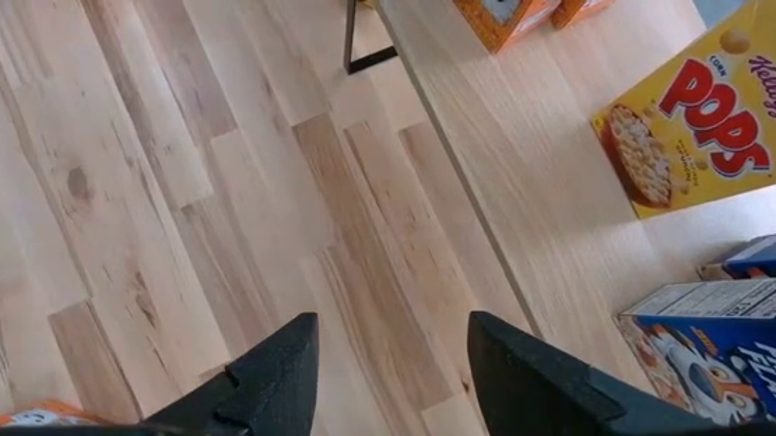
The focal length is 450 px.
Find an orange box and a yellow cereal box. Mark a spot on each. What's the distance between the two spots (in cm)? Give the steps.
Orange box: pixel (502, 20), depth ≈ 26.1 cm
Yellow cereal box: pixel (698, 130), depth ≈ 21.9 cm
Gap across the image ≈ 11.1 cm
Depth gap = 26.1 - 21.9 = 4.2 cm
Distance = √(gap across the image² + depth gap²) = √(11.1² + 4.2²) = 11.9 cm
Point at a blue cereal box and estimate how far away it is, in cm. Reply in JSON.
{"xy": [706, 330], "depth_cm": 20.8}
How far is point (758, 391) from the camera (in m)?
0.20
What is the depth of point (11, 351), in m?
0.39
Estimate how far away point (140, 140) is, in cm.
41.7
